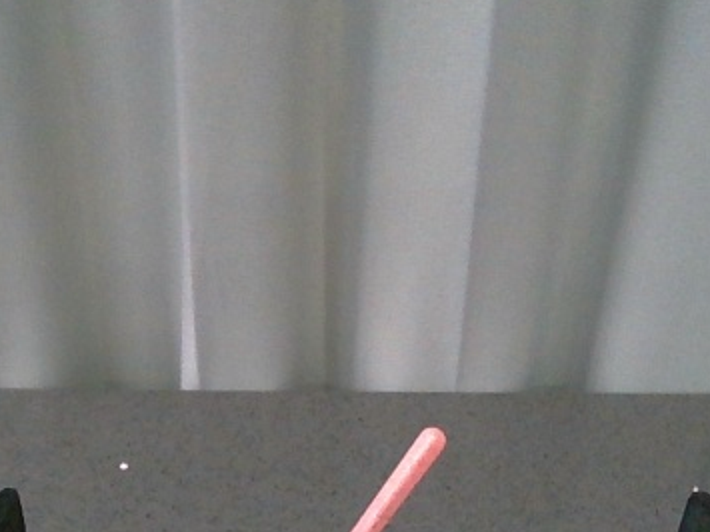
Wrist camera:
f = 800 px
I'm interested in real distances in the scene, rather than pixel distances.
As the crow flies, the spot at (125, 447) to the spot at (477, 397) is 28.7 centimeters.
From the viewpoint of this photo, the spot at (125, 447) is 57.9 centimeters away.
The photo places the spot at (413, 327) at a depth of 63.9 centimeters.
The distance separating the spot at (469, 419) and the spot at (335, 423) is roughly 10.7 centimeters.
